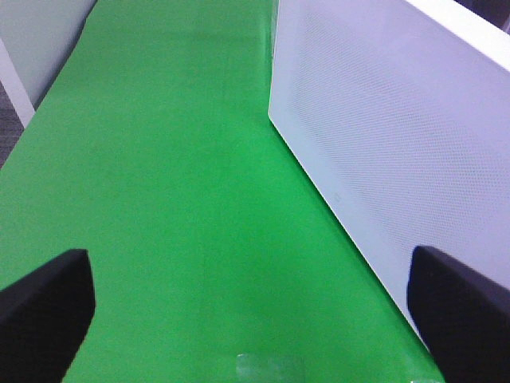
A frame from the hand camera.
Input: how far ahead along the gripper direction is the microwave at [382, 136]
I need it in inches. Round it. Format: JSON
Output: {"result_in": 8}
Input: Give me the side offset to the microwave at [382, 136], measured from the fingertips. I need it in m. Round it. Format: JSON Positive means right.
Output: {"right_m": 0.11}
